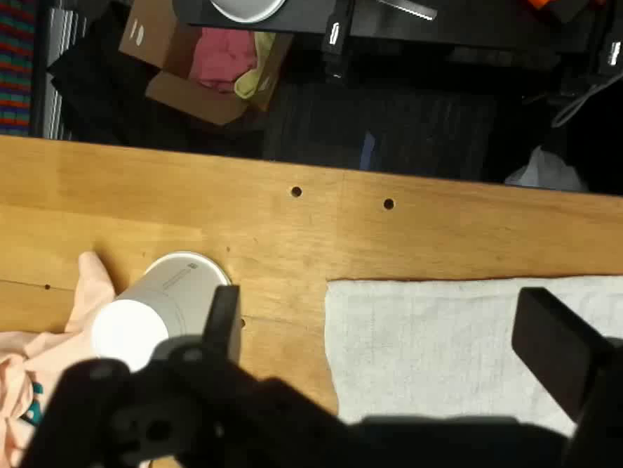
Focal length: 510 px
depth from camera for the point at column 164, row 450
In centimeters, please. 11.4 cm or so.
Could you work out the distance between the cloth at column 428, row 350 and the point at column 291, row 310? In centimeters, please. About 12.7 cm, straight-line.
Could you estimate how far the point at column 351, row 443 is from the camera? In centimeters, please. Around 8.1 cm.
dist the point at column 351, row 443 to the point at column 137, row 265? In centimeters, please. My estimate is 44.8 cm.
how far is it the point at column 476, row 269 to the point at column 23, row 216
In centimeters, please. Around 43.6 cm, point to point.
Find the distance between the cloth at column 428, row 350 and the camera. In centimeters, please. The depth is 46.2 cm.
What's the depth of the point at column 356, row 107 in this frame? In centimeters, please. Estimated at 127.2 cm.
